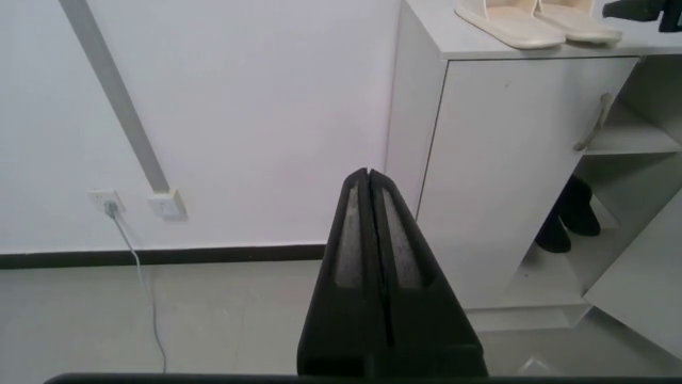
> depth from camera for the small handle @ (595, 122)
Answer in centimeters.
40.6 cm
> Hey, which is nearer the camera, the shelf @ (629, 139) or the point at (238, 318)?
the shelf @ (629, 139)
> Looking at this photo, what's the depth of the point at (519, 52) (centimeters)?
34.2 cm
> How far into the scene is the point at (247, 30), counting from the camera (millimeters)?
533 mm
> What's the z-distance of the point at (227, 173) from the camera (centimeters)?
70.4 cm
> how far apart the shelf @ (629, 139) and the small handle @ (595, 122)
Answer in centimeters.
18.8 cm
